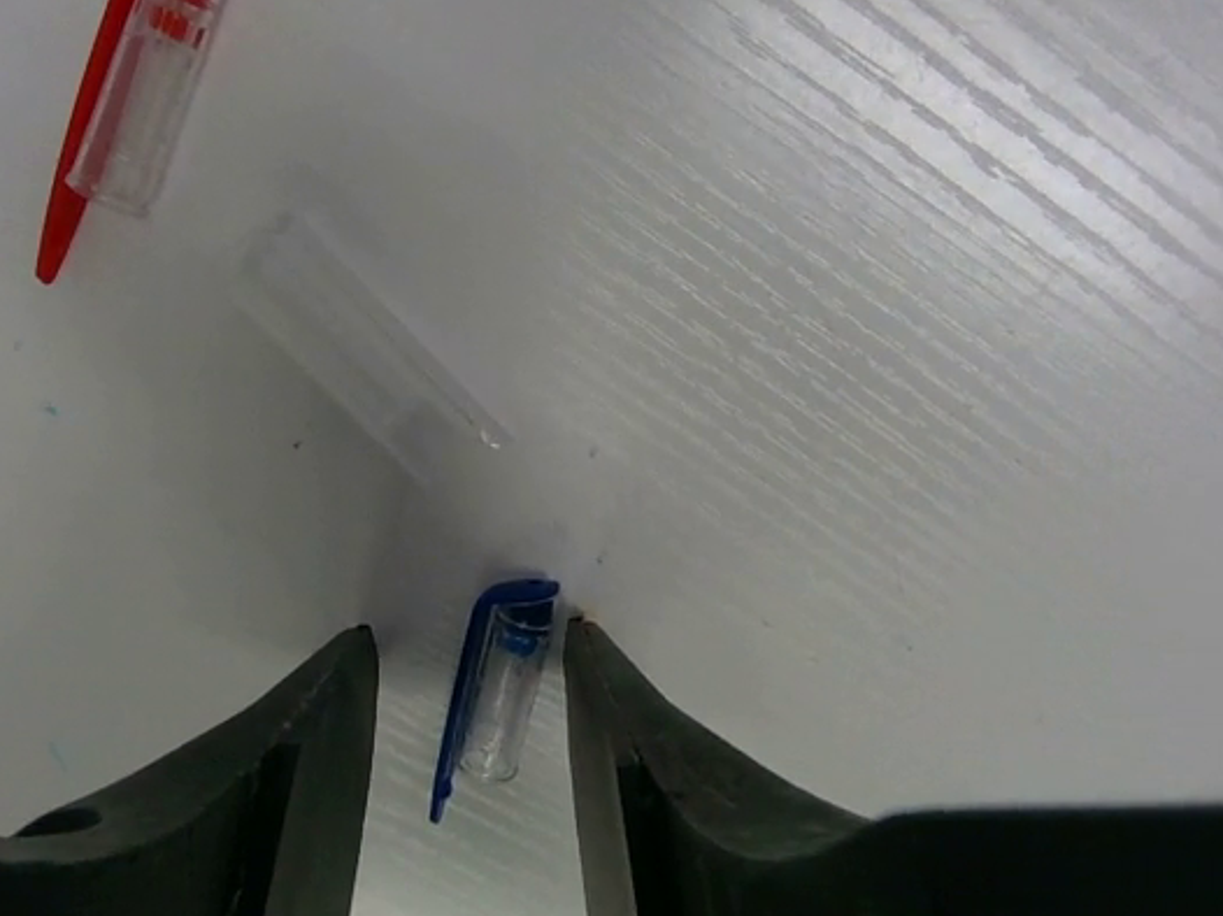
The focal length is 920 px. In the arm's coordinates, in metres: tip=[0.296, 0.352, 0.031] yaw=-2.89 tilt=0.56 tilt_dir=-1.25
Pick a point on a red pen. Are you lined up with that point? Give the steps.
Red pen: pixel (163, 5)
Going straight down, the gripper lands at: (470, 643)
Gap right in the image ≈ -0.037 m
Gap up in the image ≈ 0.092 m
Image right, in the arm's axes = (cos(yaw), sin(yaw)) = (cos(-2.89), sin(-2.89)) = (-0.969, -0.249)
Image up, in the arm's axes = (-sin(yaw), cos(yaw)) = (0.249, -0.969)
Move = gap right × image right + gap up × image up = -0.037 × (-0.969, -0.249) + 0.092 × (0.249, -0.969) = (0.059, -0.080) m
Target = tip + move = (0.296, 0.352) + (0.059, -0.080) = (0.355, 0.272) m
Distance to move = √(0.059² + (-0.080)²) = 0.099 m
Lined up (within 0.02 m)? 0.099 ≥ 0.02, so no
